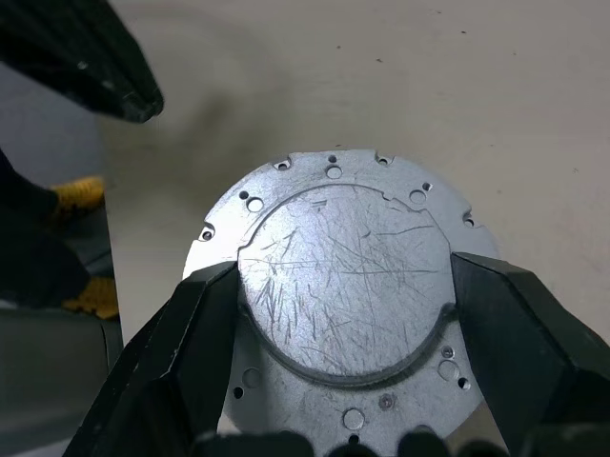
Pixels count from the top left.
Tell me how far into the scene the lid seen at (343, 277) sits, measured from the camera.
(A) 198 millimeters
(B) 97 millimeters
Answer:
B
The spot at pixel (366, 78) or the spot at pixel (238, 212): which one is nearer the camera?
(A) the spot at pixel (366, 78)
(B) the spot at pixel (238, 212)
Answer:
B
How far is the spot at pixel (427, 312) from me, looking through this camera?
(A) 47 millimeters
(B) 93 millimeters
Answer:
B
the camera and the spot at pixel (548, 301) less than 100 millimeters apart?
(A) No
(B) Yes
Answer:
B
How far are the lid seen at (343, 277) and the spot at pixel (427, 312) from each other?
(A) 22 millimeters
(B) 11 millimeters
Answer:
A
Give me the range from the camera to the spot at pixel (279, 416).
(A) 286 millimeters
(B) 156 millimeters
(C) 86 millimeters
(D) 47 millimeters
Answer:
C
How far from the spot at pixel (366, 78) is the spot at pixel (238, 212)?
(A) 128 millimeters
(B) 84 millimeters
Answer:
A
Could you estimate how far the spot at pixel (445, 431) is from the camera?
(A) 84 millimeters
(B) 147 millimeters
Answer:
A
